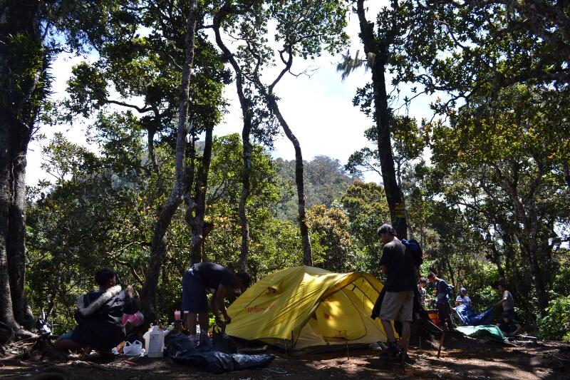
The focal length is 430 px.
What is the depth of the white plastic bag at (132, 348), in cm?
608.2
